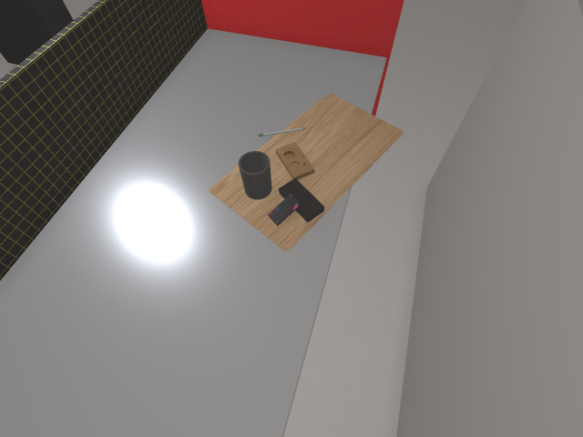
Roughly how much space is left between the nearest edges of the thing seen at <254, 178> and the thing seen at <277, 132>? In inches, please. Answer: 6
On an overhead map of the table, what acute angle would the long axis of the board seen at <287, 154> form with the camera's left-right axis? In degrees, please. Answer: 63
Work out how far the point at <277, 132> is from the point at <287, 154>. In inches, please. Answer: 4
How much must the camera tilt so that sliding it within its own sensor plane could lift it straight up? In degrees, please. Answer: 58
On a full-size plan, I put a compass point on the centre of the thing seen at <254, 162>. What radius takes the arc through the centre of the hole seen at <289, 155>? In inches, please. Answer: 5
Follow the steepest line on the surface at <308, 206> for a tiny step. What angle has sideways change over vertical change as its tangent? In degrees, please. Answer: 90
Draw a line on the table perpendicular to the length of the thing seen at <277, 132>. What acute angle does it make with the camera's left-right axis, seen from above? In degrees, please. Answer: 80
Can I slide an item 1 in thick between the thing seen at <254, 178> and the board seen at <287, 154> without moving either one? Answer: Yes.
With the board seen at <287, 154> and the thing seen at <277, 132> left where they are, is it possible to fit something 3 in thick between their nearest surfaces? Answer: No.
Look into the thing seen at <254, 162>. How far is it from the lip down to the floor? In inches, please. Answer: 4
